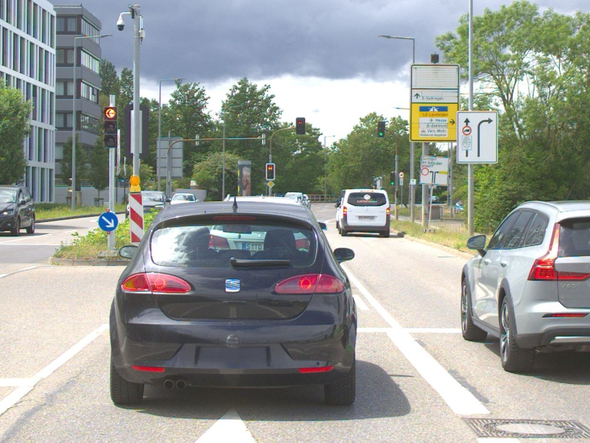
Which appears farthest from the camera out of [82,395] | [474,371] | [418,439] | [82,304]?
[82,304]

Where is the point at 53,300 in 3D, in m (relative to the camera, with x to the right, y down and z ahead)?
(-3.36, 1.10, 20.64)

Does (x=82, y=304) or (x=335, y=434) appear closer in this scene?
(x=335, y=434)

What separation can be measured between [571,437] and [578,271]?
8.51 feet

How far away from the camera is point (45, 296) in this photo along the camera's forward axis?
70.8 ft

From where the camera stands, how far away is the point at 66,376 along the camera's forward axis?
12185mm

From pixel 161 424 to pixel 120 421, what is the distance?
374mm

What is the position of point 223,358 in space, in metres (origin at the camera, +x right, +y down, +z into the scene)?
(-0.46, 0.88, 9.64)

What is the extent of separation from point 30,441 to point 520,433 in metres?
3.11

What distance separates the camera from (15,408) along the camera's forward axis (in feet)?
34.4

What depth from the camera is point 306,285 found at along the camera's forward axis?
32.3 ft

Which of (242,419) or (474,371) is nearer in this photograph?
(242,419)

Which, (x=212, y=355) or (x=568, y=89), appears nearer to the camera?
(x=212, y=355)

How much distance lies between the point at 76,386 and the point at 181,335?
7.49 ft

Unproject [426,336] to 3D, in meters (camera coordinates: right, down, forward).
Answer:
(1.43, 1.25, 16.21)

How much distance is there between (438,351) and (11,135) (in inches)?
1843

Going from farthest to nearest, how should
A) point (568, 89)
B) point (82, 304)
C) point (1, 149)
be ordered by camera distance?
1. point (568, 89)
2. point (1, 149)
3. point (82, 304)

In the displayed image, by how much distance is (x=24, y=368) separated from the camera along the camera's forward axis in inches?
505

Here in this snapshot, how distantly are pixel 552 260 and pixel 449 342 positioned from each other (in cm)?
377

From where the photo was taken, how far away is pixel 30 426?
982 cm

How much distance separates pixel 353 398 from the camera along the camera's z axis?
33.2ft

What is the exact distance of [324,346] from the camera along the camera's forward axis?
968cm

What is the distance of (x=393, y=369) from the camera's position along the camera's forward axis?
13067 millimetres
